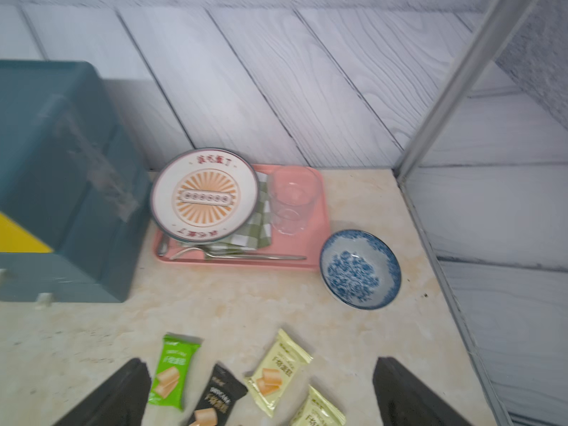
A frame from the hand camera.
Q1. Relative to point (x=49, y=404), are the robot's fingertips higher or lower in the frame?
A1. Higher

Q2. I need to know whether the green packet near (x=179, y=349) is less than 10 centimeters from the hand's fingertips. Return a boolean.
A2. False

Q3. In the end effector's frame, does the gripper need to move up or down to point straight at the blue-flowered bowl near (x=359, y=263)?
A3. down

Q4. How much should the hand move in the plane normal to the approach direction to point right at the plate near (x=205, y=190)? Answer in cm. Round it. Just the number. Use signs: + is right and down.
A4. -12, 7

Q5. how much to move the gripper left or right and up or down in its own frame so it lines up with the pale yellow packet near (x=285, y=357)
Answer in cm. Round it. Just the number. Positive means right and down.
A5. 2, 21

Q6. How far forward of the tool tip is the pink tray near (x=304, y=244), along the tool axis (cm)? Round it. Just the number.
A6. 29

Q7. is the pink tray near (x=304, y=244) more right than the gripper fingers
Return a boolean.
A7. True

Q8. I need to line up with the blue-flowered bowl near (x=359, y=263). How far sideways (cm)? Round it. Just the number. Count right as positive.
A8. 15

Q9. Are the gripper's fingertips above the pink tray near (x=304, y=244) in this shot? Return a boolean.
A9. False

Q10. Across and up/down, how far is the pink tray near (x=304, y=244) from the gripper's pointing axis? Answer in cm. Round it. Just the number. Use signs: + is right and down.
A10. 6, 13

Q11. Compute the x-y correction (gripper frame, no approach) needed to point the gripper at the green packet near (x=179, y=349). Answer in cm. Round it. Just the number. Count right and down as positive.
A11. -12, 20

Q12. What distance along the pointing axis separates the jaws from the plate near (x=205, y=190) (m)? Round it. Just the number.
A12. 0.37

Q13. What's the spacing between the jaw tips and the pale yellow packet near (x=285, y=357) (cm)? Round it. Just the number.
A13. 26

